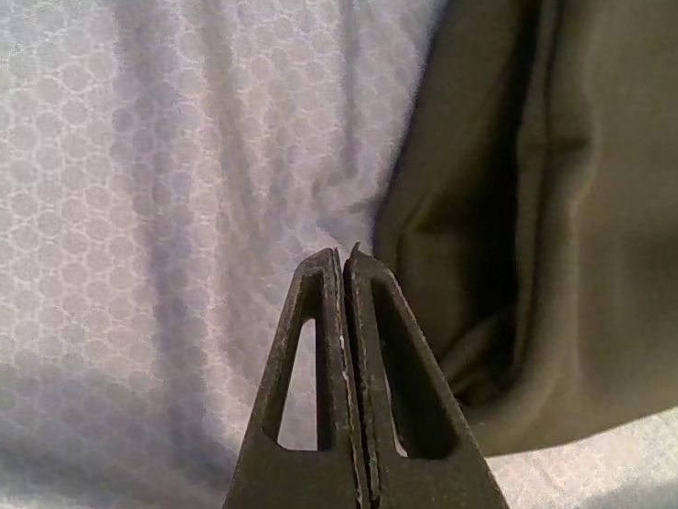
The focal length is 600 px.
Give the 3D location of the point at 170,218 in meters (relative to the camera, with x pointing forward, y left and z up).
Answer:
(0.169, 0.048, 0.010)

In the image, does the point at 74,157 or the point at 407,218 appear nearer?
the point at 74,157

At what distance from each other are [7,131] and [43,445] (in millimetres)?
90

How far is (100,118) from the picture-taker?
0.531 feet

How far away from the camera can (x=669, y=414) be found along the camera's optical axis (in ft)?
1.07

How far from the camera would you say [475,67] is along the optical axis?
0.21 meters

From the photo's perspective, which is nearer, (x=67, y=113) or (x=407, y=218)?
(x=67, y=113)

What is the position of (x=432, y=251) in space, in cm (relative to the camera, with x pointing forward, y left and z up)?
(21.5, -3.3, 0.1)

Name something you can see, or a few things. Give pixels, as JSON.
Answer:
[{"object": "garment", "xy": [663, 182]}]

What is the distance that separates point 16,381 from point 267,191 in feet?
0.31

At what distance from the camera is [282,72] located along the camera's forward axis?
0.631ft

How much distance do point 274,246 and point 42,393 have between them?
0.280 feet

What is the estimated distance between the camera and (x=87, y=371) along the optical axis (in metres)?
0.17

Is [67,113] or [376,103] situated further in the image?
[376,103]

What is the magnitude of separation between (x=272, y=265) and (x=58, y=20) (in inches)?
3.74

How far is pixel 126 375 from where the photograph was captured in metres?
0.17

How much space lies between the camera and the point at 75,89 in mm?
158

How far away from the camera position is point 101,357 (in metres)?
0.17
